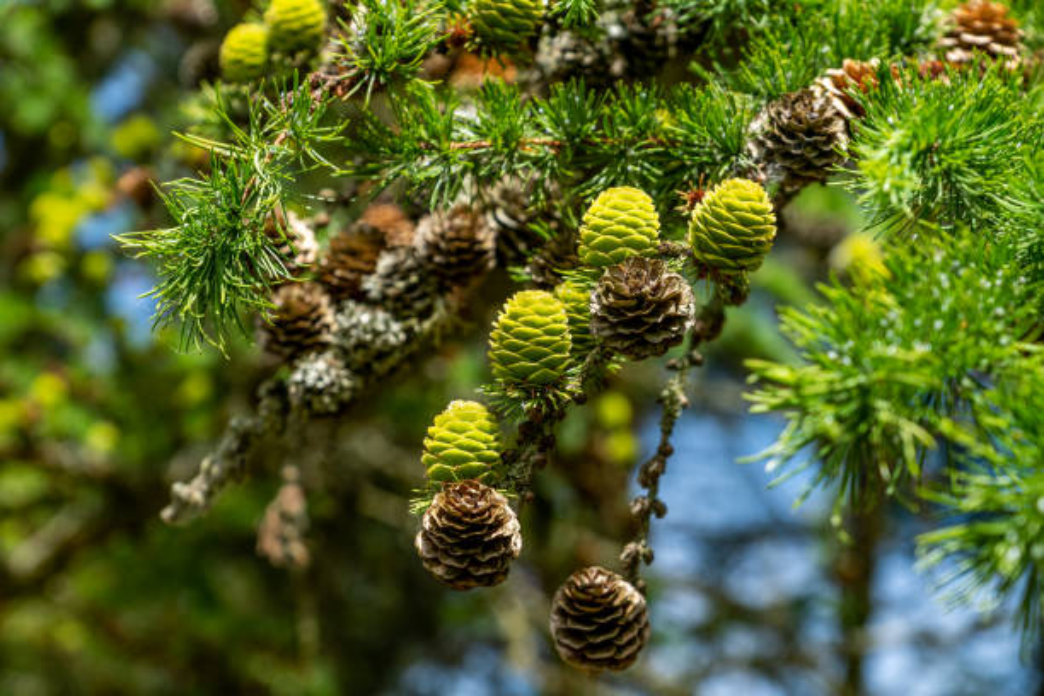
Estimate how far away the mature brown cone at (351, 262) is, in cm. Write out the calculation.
Endpoints: (370, 226), (333, 300)
Real span ≈ 2.4 cm
Span in the image = √((370 − 333)² + (300 − 226)²) = 83 px
Focal length ≈ 2490 px
Distance from the camera = focal length × real span ÷ span in the image = 2490 × 2.4 ÷ 83 = 72.0 cm
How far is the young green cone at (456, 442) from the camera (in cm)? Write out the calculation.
Endpoints: (461, 399), (461, 480)
Real span ≈ 2.1 cm
Span in the image = 480 − 399 = 81 px
Distance from the camera = focal length × real span ÷ span in the image = 2490 × 2.1 ÷ 81 = 64.6 cm
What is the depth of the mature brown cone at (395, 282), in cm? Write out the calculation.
Endpoints: (361, 290), (436, 290)
Real span ≈ 2.2 cm
Span in the image = 436 − 361 = 75 px
Distance from the camera = focal length × real span ÷ span in the image = 2490 × 2.2 ÷ 75 = 73.0 cm
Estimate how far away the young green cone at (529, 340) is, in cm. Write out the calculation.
Endpoints: (529, 290), (529, 391)
Real span ≈ 2.6 cm
Span in the image = 391 − 290 = 101 px
Distance from the camera = focal length × real span ÷ span in the image = 2490 × 2.6 ÷ 101 = 64.1 cm
